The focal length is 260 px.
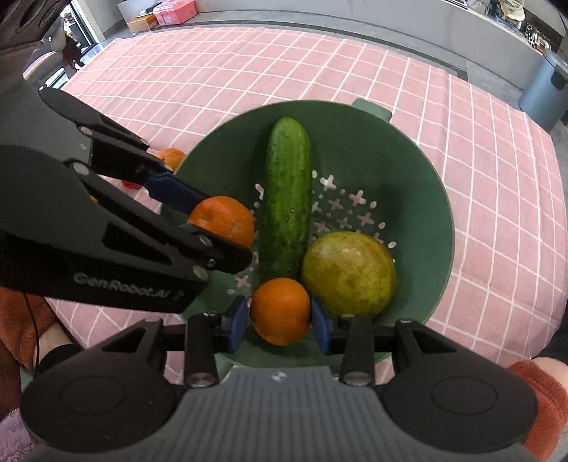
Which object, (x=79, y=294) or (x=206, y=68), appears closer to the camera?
(x=79, y=294)

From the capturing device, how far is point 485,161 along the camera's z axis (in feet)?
0.812

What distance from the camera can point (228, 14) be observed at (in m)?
1.288

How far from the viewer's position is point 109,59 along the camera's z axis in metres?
0.468

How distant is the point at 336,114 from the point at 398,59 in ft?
0.919

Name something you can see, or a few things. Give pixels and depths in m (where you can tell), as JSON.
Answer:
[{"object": "red fruit", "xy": [130, 185]}, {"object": "colander", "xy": [419, 171], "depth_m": 0.168}]

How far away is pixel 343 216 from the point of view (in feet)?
0.776

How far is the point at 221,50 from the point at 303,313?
0.467 m

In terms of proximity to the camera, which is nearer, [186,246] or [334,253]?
[186,246]

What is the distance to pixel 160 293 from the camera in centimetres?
8.7

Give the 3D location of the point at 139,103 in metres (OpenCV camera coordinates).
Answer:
(-0.232, -0.226, 0.350)

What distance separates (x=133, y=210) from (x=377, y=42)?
4.736ft

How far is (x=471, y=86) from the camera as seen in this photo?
296mm

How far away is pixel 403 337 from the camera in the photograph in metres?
0.078

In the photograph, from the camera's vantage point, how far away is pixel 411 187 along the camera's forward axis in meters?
0.178

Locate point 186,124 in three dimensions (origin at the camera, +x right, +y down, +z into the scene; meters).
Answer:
(-0.123, -0.152, 0.310)

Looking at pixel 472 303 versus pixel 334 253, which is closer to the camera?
pixel 334 253

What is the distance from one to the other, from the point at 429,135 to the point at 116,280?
1.093ft
